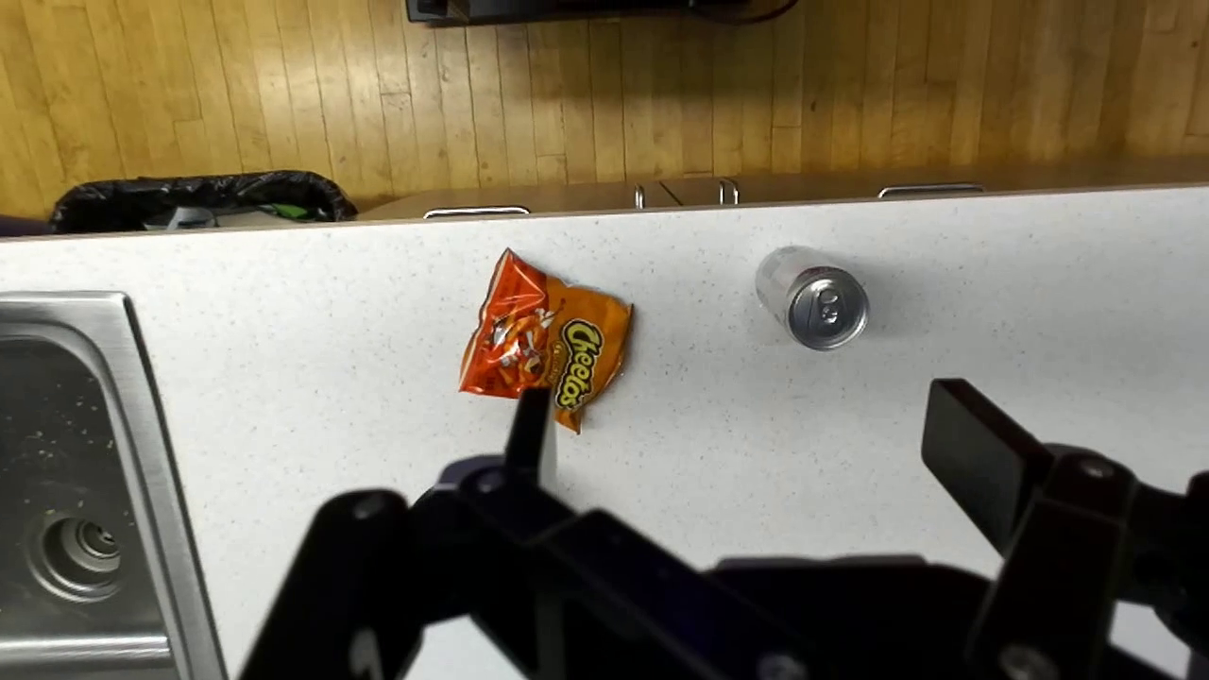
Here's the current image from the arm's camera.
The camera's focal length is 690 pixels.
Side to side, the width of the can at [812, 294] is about 2.2 inches.
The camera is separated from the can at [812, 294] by 18.1 inches.
